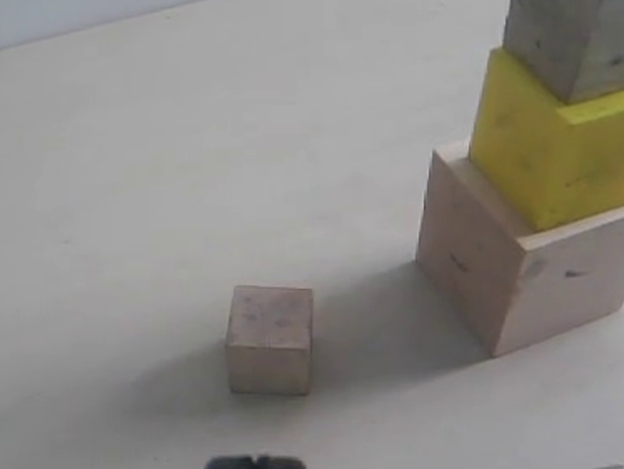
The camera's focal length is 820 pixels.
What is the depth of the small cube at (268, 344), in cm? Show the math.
Physical span ≈ 5.3 cm
Endpoints: (266, 392), (271, 287)
Apparent span = √((271 − 266)² + (392 − 287)²) = 105 px
Distance = focal length × physical span ÷ apparent span = 820 × 5.3 ÷ 105 = 41.4 cm
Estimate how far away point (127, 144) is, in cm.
55.4
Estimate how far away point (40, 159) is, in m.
0.547
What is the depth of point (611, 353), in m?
0.423
